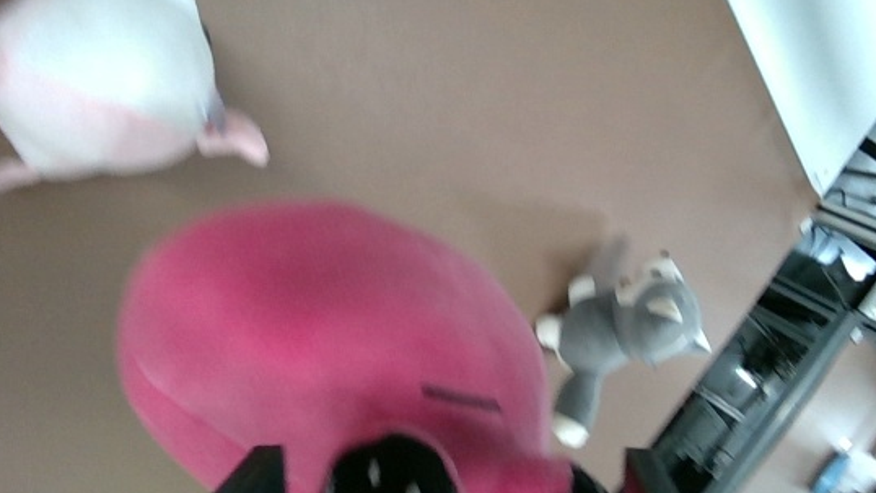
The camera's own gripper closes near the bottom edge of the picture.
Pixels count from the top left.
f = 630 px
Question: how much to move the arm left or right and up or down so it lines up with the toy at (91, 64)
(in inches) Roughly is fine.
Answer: 7in left; 5in up

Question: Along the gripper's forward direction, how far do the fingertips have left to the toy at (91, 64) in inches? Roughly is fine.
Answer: Approximately 5in

